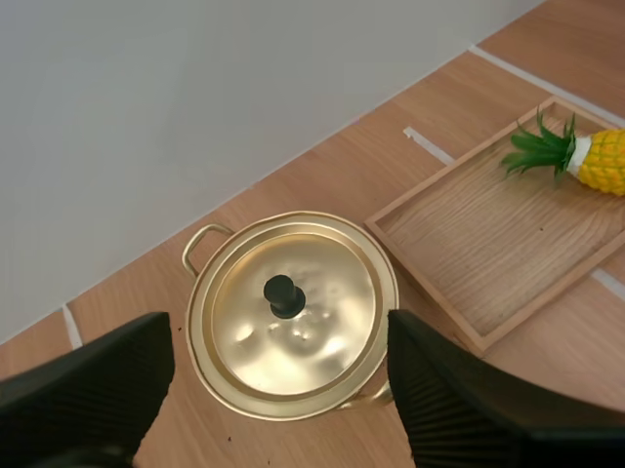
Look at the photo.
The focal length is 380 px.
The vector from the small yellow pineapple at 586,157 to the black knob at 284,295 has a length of 28.8 cm.
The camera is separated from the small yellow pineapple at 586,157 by 33.0 cm.
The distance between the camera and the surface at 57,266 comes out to 39.6 cm.
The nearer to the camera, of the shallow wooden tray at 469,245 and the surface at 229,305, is the surface at 229,305.
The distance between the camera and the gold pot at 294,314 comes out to 28.4 cm.
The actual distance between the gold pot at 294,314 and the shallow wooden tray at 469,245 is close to 18.4 cm.
